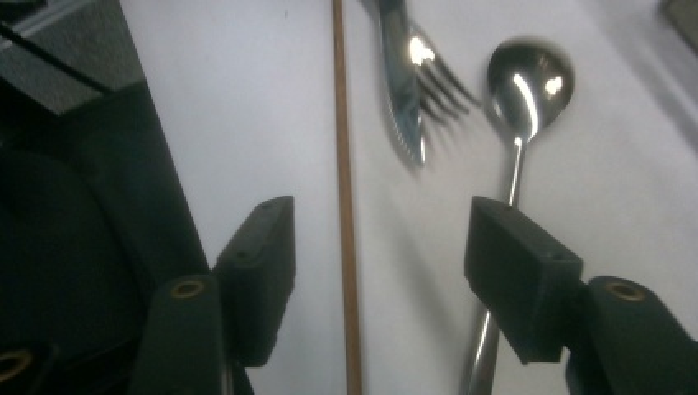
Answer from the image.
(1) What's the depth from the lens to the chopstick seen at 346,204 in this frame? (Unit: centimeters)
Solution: 16.4
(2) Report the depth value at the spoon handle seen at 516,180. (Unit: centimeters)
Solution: 15.6
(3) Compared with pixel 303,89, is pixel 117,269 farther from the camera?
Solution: Yes
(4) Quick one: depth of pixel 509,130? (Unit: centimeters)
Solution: 16.0
